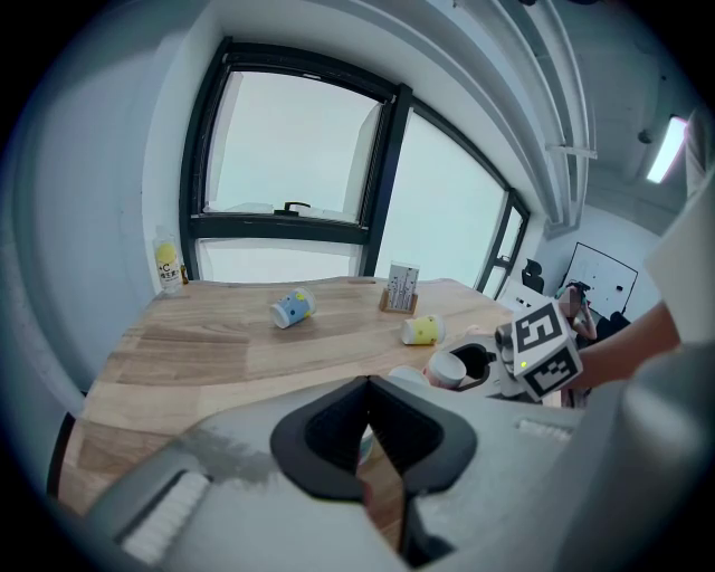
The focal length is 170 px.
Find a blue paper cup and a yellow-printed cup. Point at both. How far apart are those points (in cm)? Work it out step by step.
Blue paper cup: at (294, 306), depth ≈ 33.2 cm
Yellow-printed cup: at (426, 331), depth ≈ 34.0 cm
Gap across the image ≈ 28.0 cm
Depth gap = 34.0 − 33.2 = 0.8 cm
Straight-line distance = √(gap across the image² + depth gap²) = √(28.0² + 0.8²) = 28.0 cm
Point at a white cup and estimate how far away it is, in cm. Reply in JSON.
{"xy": [445, 370], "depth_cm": 20.8}
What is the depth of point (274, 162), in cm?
61.8
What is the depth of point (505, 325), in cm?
17.8
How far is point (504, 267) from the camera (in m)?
2.015
